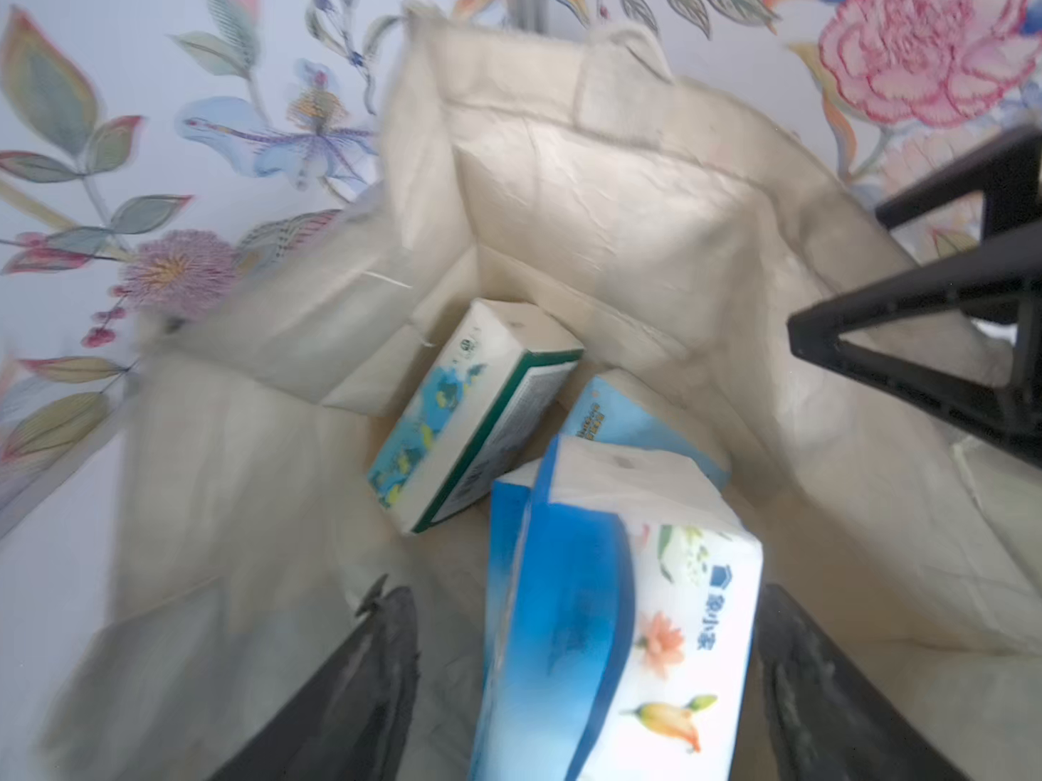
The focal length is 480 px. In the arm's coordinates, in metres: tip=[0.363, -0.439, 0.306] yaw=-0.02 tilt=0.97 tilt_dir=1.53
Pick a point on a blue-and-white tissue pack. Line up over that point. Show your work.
Blue-and-white tissue pack: pixel (615, 629)
Spot straight below the gripper: (585, 617)
Gap right in the picture ≈ 0.008 m
Gap up in the picture ≈ -0.002 m
Picture right, in the arm's axes = (cos(yaw), sin(yaw)) = (cos(-0.02), sin(-0.02)) = (1.000, -0.020)
Picture up, in the arm's axes = (-sin(yaw), cos(yaw)) = (0.020, 1.000)
Move = gap right × picture right + gap up × picture up = 0.008 × (1.000, -0.020) + (-0.002) × (0.020, 1.000) = (0.008, -0.002) m
Target = tip + move = (0.363, -0.439) + (0.008, -0.002) = (0.371, -0.441) m
Length of the move = √(0.008² + (-0.002)²) = 0.008 m
Lined up to begin with (within 0.02 m)? 0.008 < 0.02, so yes
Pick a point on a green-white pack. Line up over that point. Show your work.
Green-white pack: pixel (474, 407)
Spot straight below the gripper: (585, 617)
Gap right in the picture ≈ -0.062 m
Gap up in the picture ≈ 0.103 m
Picture right, in the arm's axes = (cos(yaw), sin(yaw)) = (cos(-0.02), sin(-0.02)) = (1.000, -0.020)
Picture up, in the arm's axes = (-sin(yaw), cos(yaw)) = (0.020, 1.000)
Move = gap right × picture right + gap up × picture up = -0.062 × (1.000, -0.020) + 0.103 × (0.020, 1.000) = (-0.060, 0.104) m
Target = tip + move = (0.363, -0.439) + (-0.060, 0.104) = (0.303, -0.335) m
Length of the move = √((-0.060)² + 0.104²) = 0.120 m
Lined up to begin with (within 0.02 m)? 0.120 ≥ 0.02, so no
